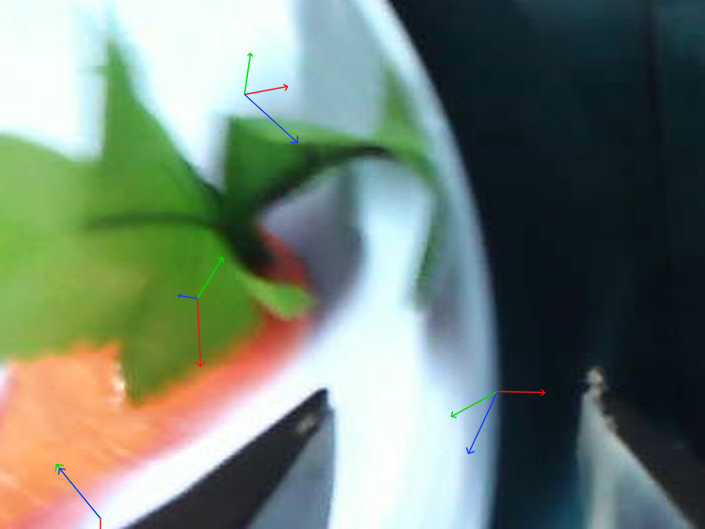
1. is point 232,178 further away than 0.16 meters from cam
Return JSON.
{"answer": false}
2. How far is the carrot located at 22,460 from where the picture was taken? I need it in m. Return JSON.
{"answer_m": 0.167}
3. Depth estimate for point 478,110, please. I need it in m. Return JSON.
{"answer_m": 0.147}
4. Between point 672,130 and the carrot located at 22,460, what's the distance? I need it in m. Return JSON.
{"answer_m": 0.123}
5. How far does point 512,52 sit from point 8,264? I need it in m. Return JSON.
{"answer_m": 0.082}
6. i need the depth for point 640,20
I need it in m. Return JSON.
{"answer_m": 0.130}
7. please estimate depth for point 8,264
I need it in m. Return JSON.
{"answer_m": 0.103}
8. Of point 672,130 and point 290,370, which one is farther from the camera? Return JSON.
{"answer": "point 290,370"}
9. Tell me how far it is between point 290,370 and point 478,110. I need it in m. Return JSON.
{"answer_m": 0.059}
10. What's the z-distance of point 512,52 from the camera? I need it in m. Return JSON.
{"answer_m": 0.143}
